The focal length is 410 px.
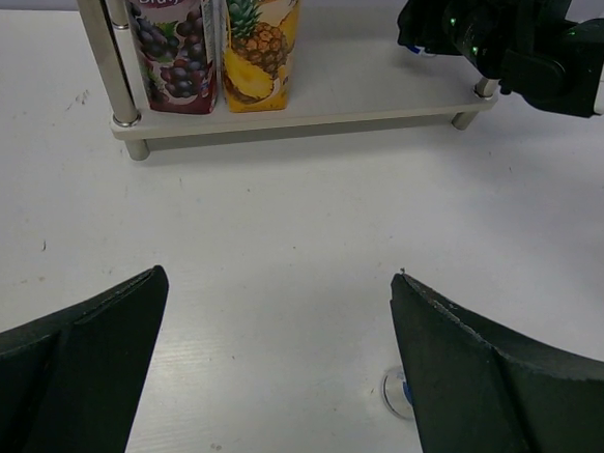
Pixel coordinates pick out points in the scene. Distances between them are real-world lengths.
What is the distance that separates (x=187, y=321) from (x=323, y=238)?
182mm

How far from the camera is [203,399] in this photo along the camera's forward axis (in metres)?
0.390

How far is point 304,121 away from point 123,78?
0.203m

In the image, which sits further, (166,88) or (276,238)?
(276,238)

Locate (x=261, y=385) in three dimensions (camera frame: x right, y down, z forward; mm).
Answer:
(-41, 160, 404)

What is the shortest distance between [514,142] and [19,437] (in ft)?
2.192

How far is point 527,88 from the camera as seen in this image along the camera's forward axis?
33.9 cm

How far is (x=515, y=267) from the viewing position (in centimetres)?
50.9

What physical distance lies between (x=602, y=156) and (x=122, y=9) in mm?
678

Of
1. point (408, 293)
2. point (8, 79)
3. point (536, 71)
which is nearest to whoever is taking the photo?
point (408, 293)

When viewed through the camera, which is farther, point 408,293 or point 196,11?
point 196,11

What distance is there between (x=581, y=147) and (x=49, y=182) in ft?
2.435

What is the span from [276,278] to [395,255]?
0.148 m

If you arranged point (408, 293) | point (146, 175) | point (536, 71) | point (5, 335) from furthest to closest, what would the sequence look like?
point (146, 175)
point (536, 71)
point (408, 293)
point (5, 335)

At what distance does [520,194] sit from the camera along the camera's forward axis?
0.563m

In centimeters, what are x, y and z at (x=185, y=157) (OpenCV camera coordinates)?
(-14.7, -8.8, 51.1)

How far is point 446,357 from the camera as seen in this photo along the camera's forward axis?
0.317ft

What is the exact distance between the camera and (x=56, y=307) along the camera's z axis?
407mm

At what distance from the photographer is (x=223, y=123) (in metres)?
0.466

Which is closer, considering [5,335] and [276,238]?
[5,335]

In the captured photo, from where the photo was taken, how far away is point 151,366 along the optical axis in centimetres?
39.6

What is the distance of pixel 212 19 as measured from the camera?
0.370m

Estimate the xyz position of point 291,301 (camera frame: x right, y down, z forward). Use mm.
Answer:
(-12, 83, 448)
